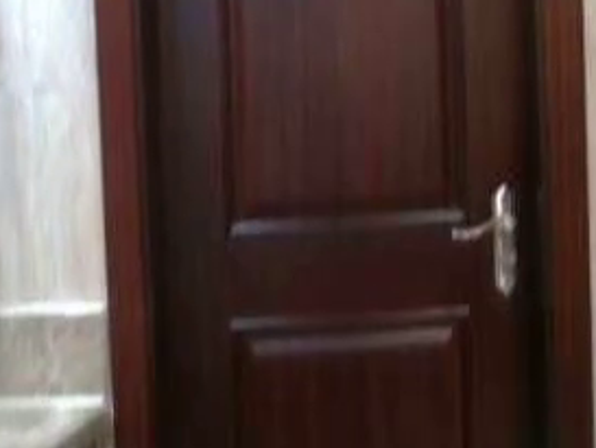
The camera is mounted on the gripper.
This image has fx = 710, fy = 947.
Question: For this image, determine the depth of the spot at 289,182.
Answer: 133 cm

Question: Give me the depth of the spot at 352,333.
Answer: 132 cm

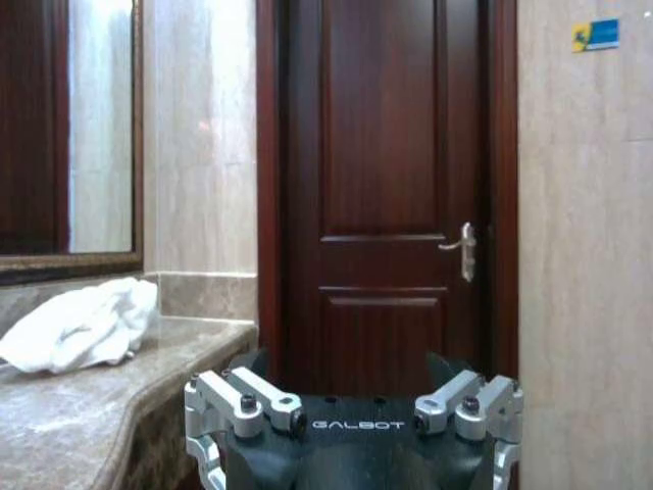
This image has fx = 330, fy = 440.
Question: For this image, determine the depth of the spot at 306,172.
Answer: 121 cm

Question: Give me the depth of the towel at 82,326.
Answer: 71 cm

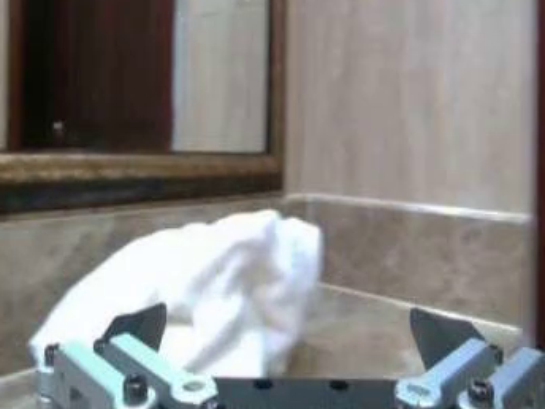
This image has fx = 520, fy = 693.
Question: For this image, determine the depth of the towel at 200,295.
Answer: 51 cm

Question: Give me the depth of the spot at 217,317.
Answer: 50 cm

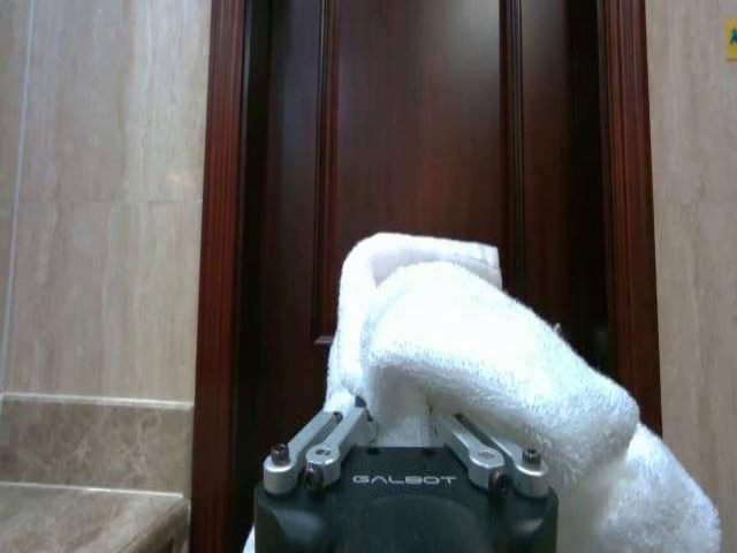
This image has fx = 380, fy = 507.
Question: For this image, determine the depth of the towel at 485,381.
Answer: 16 cm

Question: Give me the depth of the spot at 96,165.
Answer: 74 cm

